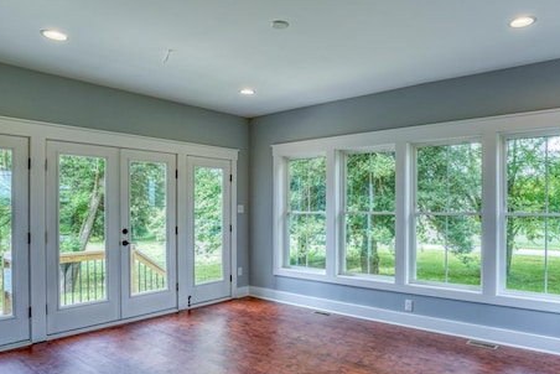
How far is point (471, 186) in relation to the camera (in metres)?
4.20

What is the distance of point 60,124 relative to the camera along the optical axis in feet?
14.9

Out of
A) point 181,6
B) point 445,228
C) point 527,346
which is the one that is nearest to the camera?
point 181,6

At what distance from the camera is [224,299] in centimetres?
596

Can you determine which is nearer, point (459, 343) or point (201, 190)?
point (459, 343)

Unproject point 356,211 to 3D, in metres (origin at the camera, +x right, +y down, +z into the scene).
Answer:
(0.98, 0.31, 5.20)

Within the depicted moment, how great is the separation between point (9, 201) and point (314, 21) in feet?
10.9

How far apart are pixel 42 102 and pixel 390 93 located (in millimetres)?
3713

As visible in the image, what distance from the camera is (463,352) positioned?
3628mm

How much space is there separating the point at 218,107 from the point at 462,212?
3455 mm

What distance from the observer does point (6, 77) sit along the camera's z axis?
14.0ft

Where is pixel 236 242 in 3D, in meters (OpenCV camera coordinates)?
(-0.63, 0.82, 6.14)

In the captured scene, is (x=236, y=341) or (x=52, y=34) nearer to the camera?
(x=52, y=34)

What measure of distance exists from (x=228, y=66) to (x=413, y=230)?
2648 millimetres

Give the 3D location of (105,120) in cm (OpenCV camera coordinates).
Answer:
(-194, -73, 491)

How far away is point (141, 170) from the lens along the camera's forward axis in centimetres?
519

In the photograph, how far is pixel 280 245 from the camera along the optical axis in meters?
5.96

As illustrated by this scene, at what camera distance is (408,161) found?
15.2ft

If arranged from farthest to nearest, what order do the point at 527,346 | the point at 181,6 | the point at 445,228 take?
the point at 445,228 > the point at 527,346 > the point at 181,6

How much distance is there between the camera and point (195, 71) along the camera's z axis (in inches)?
170

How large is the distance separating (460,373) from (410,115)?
2748 millimetres

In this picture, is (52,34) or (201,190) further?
(201,190)

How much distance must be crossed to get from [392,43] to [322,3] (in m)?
0.92
